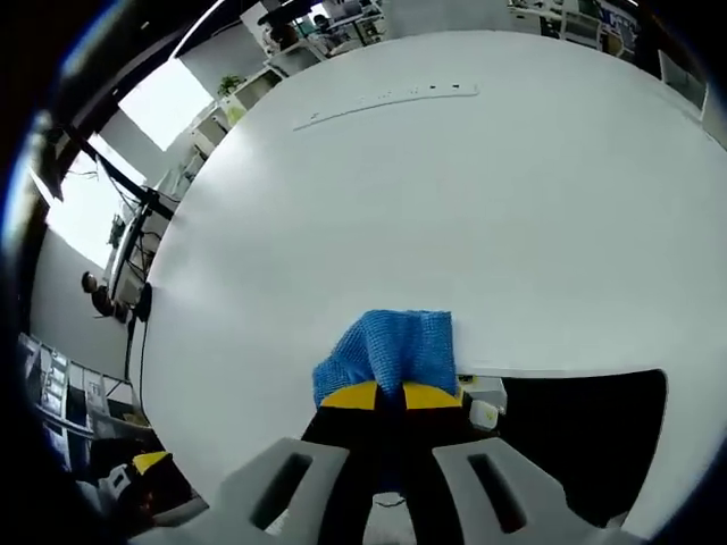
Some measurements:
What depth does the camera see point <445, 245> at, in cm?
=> About 16.4 centimetres.
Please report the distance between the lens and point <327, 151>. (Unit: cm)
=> About 26.8 centimetres.
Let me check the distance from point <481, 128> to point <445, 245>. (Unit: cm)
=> About 15.3 centimetres.
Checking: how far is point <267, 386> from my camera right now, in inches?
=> About 6.6 inches.
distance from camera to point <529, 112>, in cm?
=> About 19.0 centimetres.
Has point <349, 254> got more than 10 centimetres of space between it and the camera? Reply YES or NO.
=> YES.
